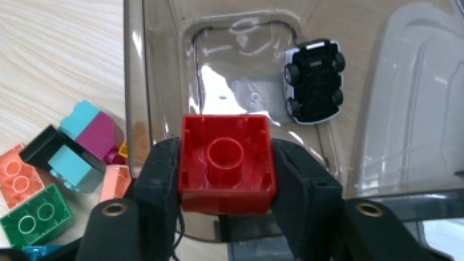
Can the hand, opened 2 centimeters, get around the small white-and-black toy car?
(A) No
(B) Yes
A
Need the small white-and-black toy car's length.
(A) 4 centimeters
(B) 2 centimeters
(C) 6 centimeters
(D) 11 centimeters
C
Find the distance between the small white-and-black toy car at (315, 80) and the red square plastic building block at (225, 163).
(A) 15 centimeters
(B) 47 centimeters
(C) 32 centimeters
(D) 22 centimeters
A
